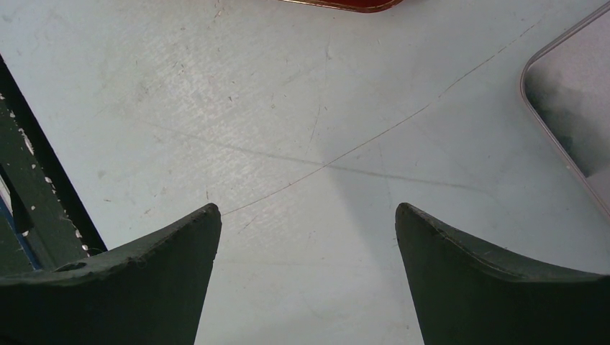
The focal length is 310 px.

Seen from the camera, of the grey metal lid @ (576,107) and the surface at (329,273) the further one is the surface at (329,273).
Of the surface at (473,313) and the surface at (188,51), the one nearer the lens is the surface at (473,313).
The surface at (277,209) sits twenty-three centimetres from the camera.
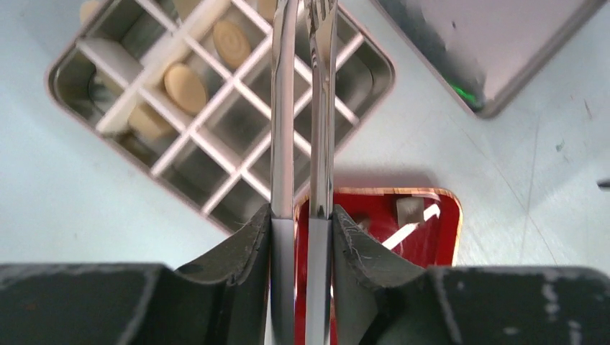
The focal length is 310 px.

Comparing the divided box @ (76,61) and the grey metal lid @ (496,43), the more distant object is the grey metal lid.
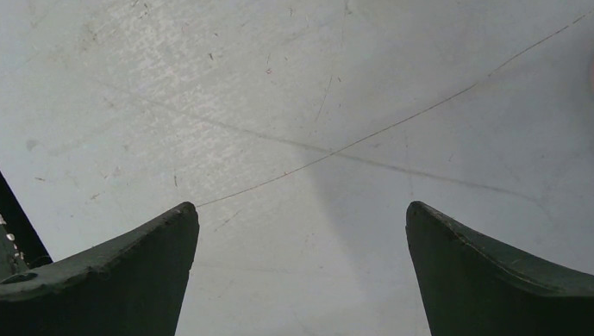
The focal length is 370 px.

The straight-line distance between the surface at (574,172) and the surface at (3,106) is thirty-three centimetres.
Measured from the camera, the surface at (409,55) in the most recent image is eighteen centimetres away.
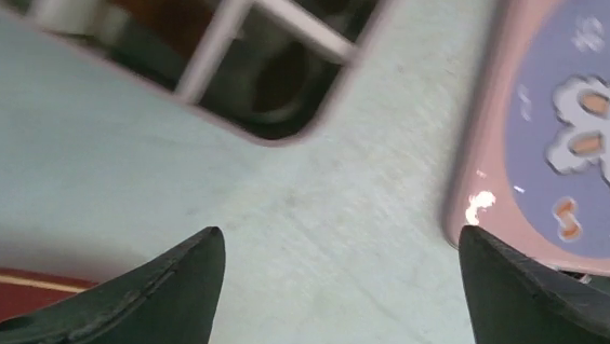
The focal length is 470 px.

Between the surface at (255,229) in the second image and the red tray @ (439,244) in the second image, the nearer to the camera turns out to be the surface at (255,229) in the second image.
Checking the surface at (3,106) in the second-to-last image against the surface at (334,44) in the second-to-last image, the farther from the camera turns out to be the surface at (3,106) in the second-to-last image.
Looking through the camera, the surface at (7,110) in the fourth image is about twenty centimetres away.
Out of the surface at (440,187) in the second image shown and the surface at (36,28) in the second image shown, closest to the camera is the surface at (36,28) in the second image shown.
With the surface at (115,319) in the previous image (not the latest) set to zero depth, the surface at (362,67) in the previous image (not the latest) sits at ten centimetres.
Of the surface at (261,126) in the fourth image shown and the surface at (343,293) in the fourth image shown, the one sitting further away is the surface at (343,293) in the fourth image shown.
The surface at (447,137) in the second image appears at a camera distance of thirty-one centimetres.
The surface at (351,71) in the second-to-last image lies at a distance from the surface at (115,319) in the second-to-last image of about fifteen centimetres.
